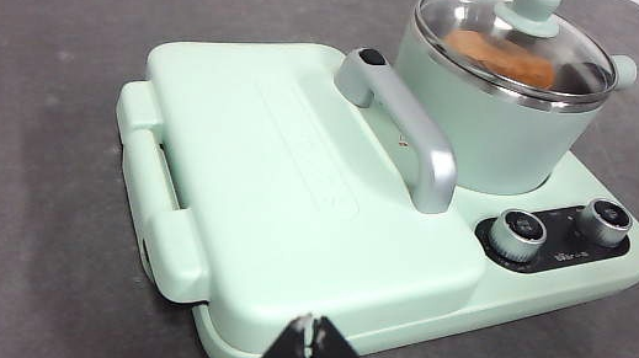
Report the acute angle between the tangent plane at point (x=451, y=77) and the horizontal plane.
83 deg

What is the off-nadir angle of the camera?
49 deg

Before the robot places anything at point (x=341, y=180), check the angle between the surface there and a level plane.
1 deg

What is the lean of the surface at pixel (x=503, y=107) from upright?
1 deg

